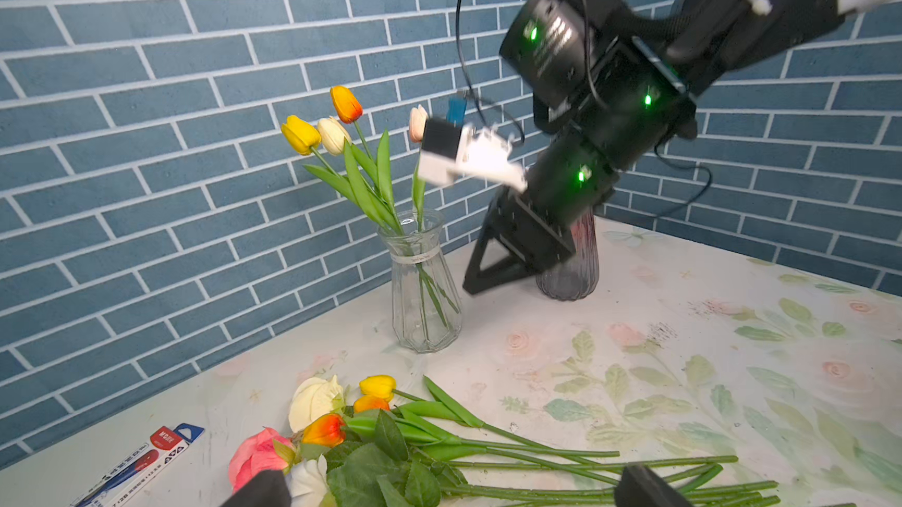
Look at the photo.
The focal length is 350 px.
### In the left-right direction, how far is the orange tulip seen at column 342, row 106 from the fingers?
[a] right by 0.131 metres
[b] left by 0.131 metres
[b] left by 0.131 metres

### What forward advance puts the fingertips level with the orange tulip seen at column 342, row 106?
[a] 0.696 metres
[b] 0.399 metres
[c] 0.229 metres
[b] 0.399 metres

### How far is the orange tulip seen at column 342, row 106 displaced vertically from the end effector's aim, in the end effector frame?
[a] down by 0.066 metres
[b] up by 0.066 metres
[b] up by 0.066 metres

